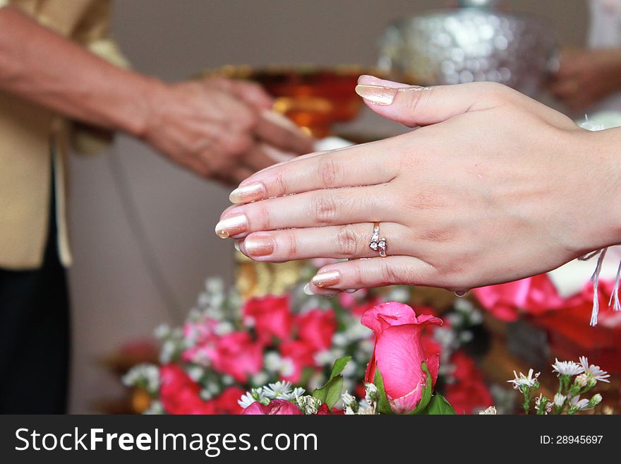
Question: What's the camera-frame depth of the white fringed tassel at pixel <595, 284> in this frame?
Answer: Estimated at 21.2 inches.

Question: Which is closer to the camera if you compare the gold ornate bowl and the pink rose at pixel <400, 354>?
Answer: I'd say the pink rose.

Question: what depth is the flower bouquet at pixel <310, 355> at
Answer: It's 32.1 inches away.

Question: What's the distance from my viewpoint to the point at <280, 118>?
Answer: I'd estimate 36.9 inches.

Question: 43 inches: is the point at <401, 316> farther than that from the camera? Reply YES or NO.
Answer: NO

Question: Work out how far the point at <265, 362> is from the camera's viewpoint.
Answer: 32.2 inches, roughly.

